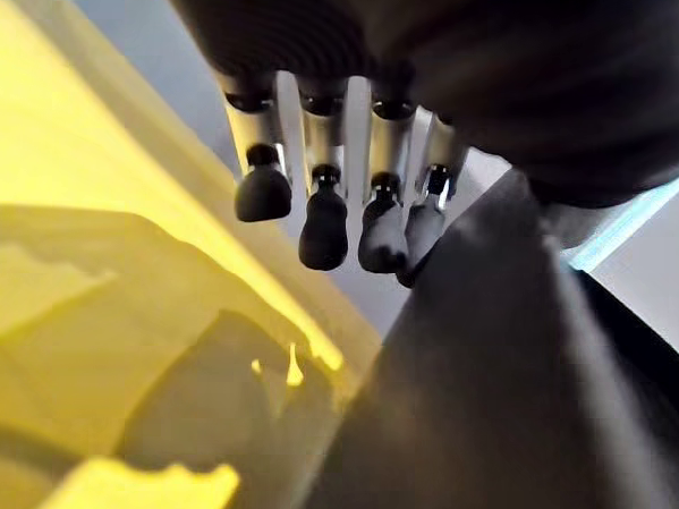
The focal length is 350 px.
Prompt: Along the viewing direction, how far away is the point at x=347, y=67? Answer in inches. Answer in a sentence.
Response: The point at x=347, y=67 is at a depth of 3.0 in.

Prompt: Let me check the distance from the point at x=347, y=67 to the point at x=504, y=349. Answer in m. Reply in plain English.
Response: Straight-line distance, the point at x=347, y=67 to the point at x=504, y=349: 0.065 m.

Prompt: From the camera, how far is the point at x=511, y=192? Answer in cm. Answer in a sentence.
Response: In this image, the depth of the point at x=511, y=192 is roughly 10.5 cm.

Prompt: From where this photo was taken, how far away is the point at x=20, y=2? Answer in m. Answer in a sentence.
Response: The z-distance from the camera to the point at x=20, y=2 is 0.227 m.

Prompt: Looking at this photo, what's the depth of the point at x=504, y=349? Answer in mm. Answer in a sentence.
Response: The distance from the camera to the point at x=504, y=349 is 68 mm.

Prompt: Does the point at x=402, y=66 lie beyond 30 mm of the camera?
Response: Yes

